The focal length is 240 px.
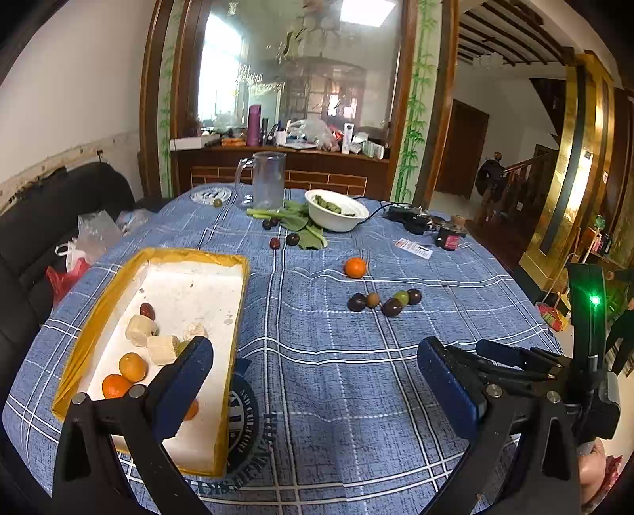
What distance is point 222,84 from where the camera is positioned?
3.546 ft

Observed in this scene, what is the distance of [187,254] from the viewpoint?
1.120 ft

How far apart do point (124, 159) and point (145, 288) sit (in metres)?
1.50

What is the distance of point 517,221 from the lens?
2484mm

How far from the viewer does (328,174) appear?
116.8cm

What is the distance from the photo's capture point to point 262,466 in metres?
0.15

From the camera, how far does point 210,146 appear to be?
1.07 meters

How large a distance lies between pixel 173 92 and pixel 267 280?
52.58 inches

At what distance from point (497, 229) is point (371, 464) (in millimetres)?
3480

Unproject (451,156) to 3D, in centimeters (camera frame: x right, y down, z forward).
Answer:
(258.1, -209.4, 377.1)

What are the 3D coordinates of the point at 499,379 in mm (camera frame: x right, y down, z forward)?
(114, 70, 107)

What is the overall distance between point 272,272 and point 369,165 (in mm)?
982

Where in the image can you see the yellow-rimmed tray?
(99, 313)

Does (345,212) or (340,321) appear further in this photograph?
(345,212)

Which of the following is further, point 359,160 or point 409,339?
point 359,160

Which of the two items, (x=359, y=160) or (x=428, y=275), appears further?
(x=359, y=160)

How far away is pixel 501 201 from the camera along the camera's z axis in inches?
102.08

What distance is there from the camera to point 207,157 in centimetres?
111.7
